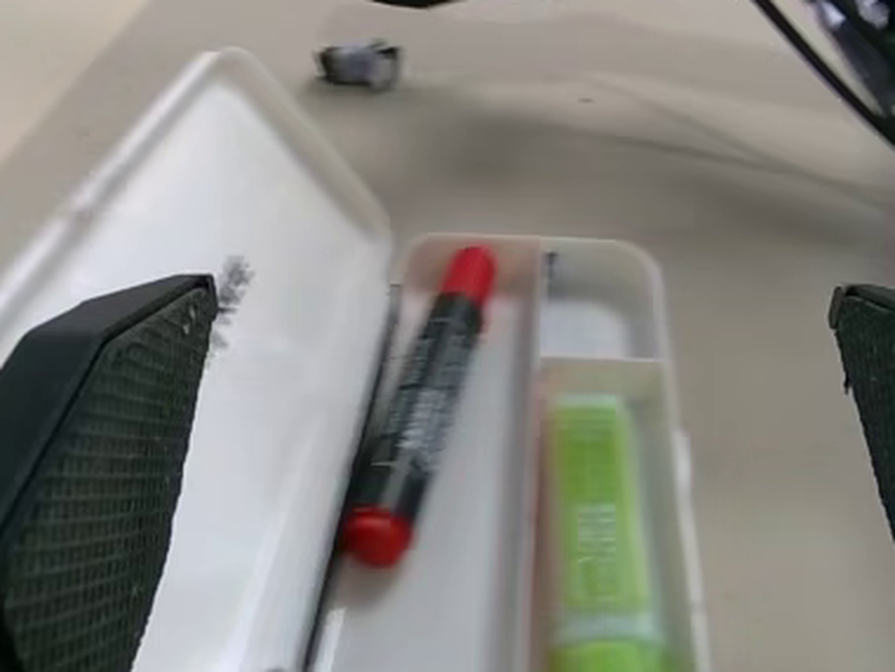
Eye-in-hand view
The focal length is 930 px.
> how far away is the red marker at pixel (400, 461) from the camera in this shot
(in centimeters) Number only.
23.4
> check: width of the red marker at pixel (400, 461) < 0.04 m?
yes
